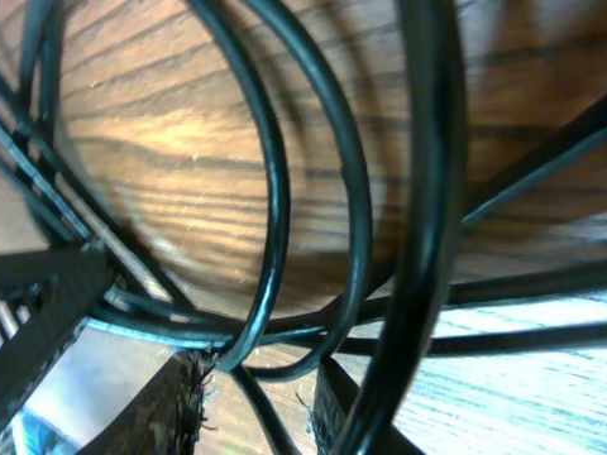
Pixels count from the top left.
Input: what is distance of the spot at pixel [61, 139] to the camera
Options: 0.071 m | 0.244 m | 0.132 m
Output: 0.132 m
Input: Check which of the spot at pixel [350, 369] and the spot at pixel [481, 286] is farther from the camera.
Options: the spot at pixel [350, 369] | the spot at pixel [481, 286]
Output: the spot at pixel [350, 369]
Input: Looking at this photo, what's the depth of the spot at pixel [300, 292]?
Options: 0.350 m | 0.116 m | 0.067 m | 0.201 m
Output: 0.116 m
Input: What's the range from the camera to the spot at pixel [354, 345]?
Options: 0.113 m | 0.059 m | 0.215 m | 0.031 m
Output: 0.113 m
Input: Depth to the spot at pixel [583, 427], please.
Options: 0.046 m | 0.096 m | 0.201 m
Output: 0.096 m
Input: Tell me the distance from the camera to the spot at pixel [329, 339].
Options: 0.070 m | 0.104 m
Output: 0.104 m
